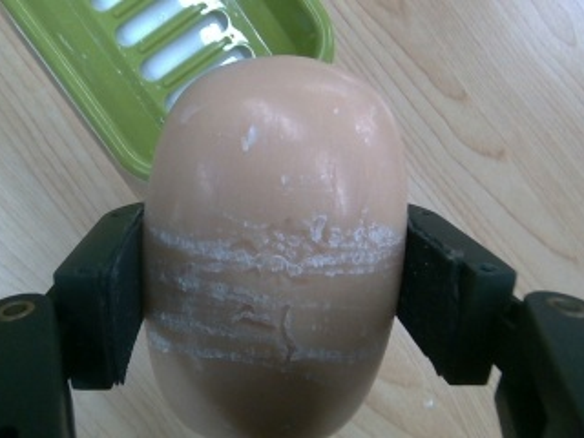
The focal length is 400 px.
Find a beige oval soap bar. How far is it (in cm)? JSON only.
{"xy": [274, 201], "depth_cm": 7.5}
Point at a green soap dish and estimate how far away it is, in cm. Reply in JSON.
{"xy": [125, 50], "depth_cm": 16.6}
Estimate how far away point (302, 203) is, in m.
0.075
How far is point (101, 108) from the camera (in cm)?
16.5
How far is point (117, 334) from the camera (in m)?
0.074
